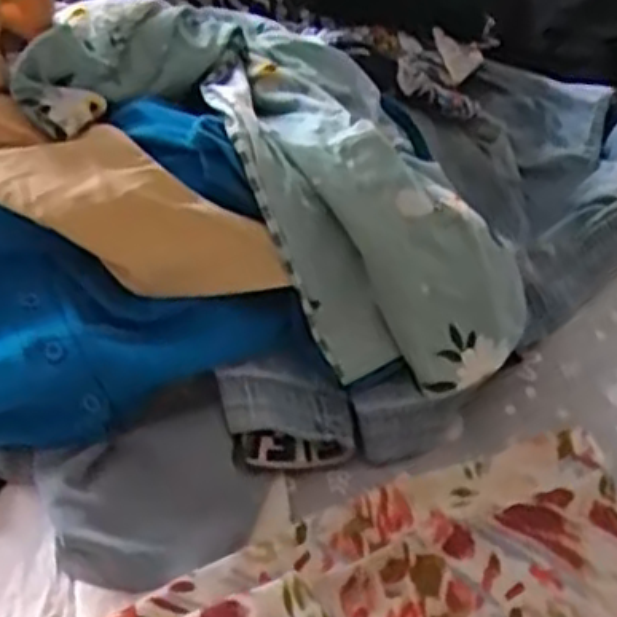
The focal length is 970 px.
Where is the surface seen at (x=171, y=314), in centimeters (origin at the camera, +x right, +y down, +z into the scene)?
(-8.6, 0.4, 60.4)

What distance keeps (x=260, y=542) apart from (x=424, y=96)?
0.395 metres

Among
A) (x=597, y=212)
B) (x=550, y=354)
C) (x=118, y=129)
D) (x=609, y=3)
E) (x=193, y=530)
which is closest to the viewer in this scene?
(x=193, y=530)

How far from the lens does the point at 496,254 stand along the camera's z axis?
0.650 metres

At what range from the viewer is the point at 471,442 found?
0.663 metres

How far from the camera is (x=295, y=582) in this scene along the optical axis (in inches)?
21.56

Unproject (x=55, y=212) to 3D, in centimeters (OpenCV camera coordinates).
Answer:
(-15.8, -6.0, 59.9)

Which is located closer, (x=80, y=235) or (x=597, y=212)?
(x=80, y=235)

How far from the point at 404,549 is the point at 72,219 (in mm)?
286

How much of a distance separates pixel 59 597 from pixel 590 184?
55.1cm

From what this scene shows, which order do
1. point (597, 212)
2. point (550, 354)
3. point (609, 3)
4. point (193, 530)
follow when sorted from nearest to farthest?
point (193, 530), point (550, 354), point (597, 212), point (609, 3)

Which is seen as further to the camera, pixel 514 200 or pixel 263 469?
pixel 514 200

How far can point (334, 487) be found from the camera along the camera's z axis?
2.064ft

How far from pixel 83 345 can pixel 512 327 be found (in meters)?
0.282

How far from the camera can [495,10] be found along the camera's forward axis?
990mm

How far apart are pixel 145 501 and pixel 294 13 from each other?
1.522ft

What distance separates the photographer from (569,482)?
24.12 inches

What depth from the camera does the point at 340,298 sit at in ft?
2.012

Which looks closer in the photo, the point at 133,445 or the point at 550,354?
the point at 133,445

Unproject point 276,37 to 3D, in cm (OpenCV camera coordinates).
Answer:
(-2.5, -21.1, 75.2)

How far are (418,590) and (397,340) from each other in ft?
0.504

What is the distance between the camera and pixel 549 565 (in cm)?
59.9

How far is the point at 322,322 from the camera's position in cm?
61.0
